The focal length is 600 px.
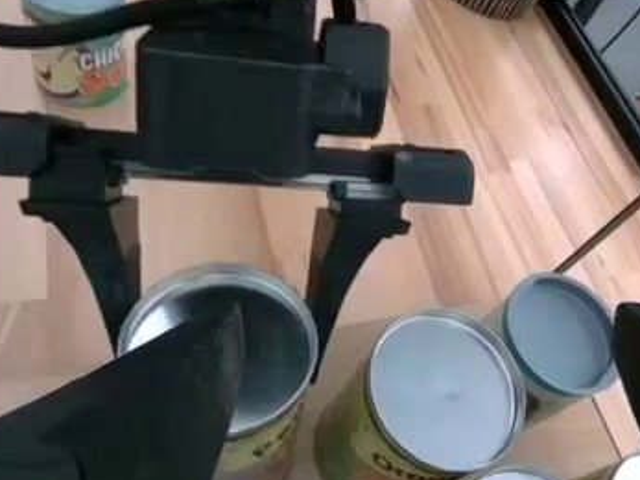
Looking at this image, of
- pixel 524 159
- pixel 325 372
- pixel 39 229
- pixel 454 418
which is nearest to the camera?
pixel 454 418

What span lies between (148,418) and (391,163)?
0.525ft

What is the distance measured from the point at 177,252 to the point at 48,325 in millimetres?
87

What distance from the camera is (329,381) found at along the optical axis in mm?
334

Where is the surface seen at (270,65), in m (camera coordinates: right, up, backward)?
(-0.013, 0.047, -0.161)

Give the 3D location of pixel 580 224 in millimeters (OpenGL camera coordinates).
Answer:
(232, 14, -510)

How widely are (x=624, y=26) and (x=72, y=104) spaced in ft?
8.503

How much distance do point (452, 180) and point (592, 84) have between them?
19.81 inches

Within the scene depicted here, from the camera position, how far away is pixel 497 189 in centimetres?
50.7

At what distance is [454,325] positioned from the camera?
0.841ft

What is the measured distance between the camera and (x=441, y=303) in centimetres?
43.2

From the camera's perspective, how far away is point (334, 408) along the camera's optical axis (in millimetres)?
289

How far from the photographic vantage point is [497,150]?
533mm

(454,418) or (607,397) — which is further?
(607,397)

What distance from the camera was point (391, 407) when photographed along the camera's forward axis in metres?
0.230

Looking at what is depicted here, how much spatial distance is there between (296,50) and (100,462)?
0.432ft

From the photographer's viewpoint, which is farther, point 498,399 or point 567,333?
point 567,333

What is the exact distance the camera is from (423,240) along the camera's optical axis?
458 mm

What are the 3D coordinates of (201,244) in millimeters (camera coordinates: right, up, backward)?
(-78, -3, -412)

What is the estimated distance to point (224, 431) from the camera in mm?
99

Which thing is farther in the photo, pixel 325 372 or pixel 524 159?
pixel 524 159

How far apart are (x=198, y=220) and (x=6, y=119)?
22.3cm

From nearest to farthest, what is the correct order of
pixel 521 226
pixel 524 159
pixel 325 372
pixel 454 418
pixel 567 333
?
pixel 454 418 → pixel 567 333 → pixel 325 372 → pixel 521 226 → pixel 524 159
